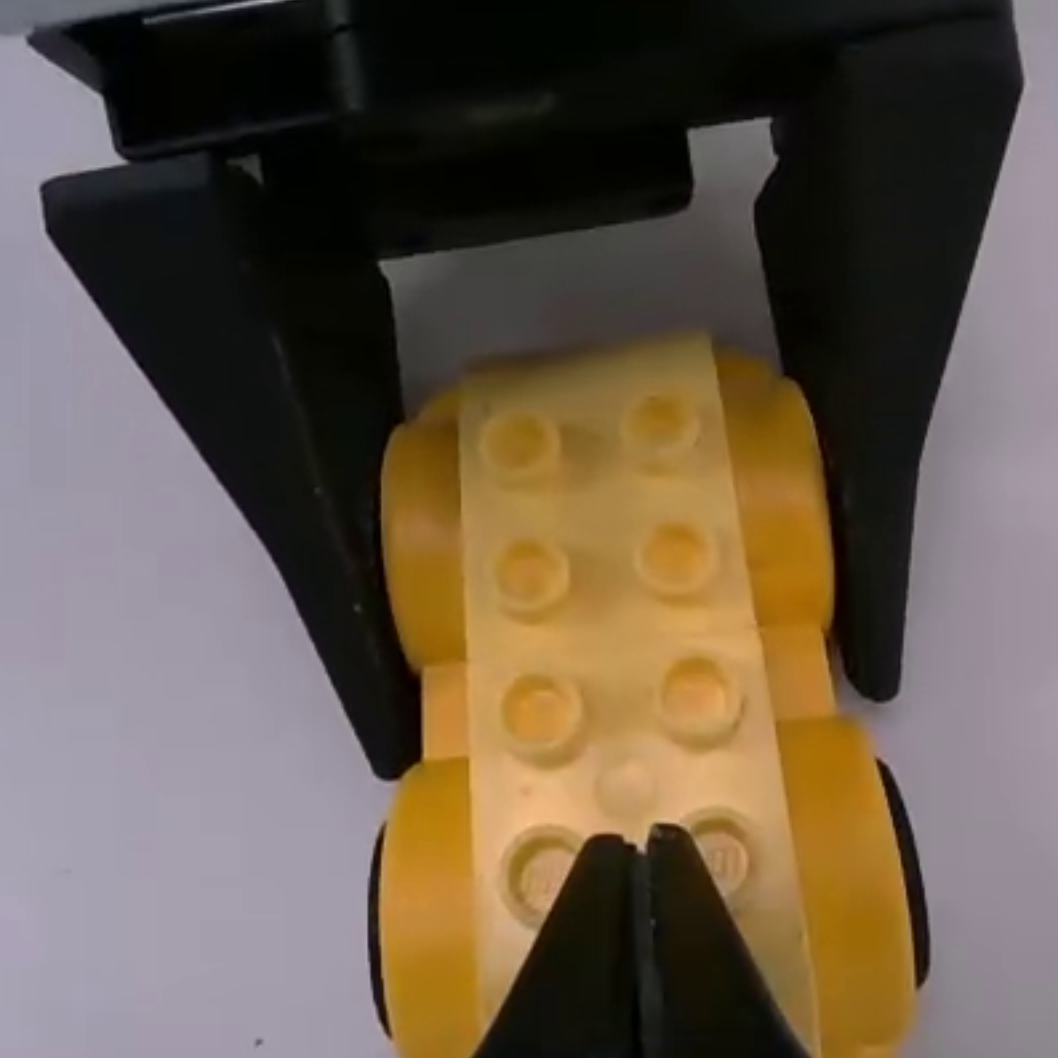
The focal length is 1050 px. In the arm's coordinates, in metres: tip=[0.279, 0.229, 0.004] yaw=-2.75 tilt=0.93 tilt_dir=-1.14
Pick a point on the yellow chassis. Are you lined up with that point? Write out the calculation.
Yellow chassis: pixel (603, 560)
Where the gripper would land if it went straight down: (657, 935)
Error right in the image ≈ -0.004 m
Error up in the image ≈ 0.035 m
Image right, in the arm's axes = (cos(yaw), sin(yaw)) = (cos(-2.75), sin(-2.75)) = (-0.924, -0.382)
Image up, in the arm's axes = (-sin(yaw), cos(yaw)) = (0.382, -0.924)
Move = error right * image right + error up * image up = -0.004 * (-0.924, -0.382) + 0.035 * (0.382, -0.924) = (0.017, -0.031) m
Target = tip + move = (0.279, 0.229) + (0.017, -0.031) = (0.296, 0.198) m
Length of the move = sqrt(0.017^2 + (-0.031)^2) = 0.035 m
Lined up (within 0.02 m)? 0.035 >= 0.02, so no
